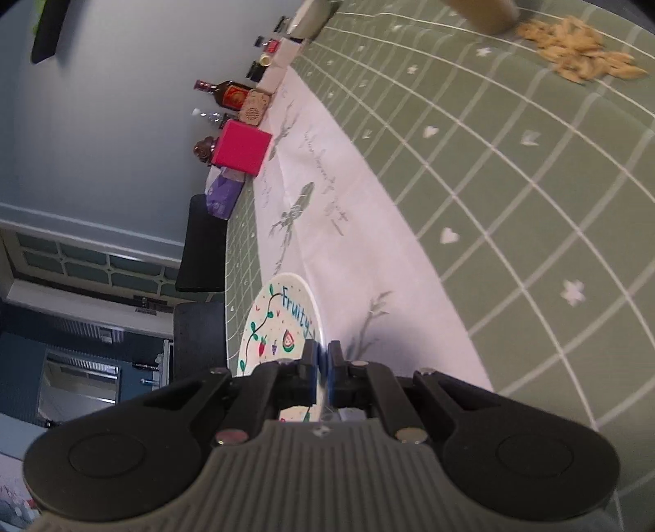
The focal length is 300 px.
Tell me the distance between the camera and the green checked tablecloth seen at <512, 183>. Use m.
0.173 m

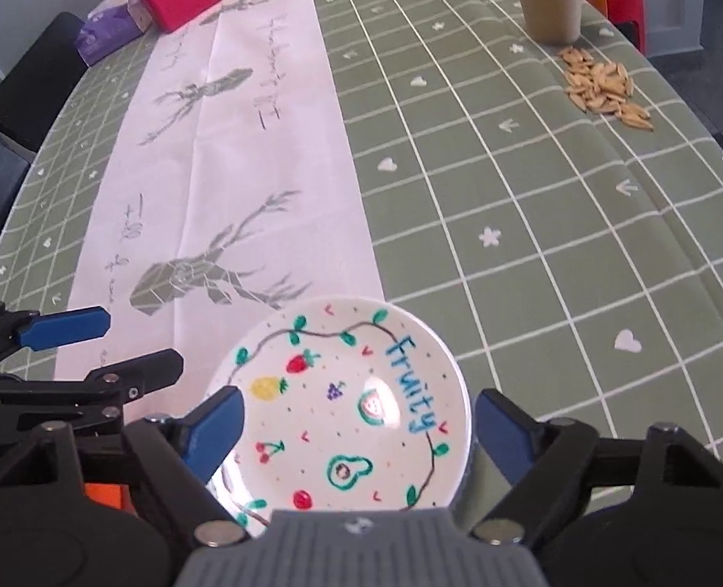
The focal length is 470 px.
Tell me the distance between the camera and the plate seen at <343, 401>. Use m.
0.244 m

